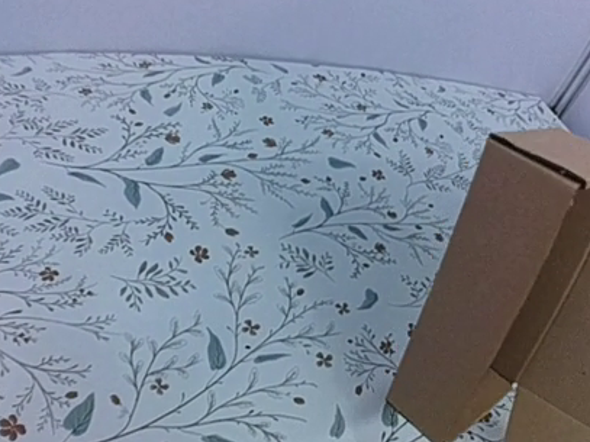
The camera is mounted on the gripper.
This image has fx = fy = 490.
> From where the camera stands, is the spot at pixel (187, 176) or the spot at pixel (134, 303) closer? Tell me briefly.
The spot at pixel (134, 303) is in front.
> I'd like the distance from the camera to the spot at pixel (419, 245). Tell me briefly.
The camera is 0.492m from the spot at pixel (419, 245).
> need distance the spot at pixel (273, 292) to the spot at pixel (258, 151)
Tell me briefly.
About 0.178m.
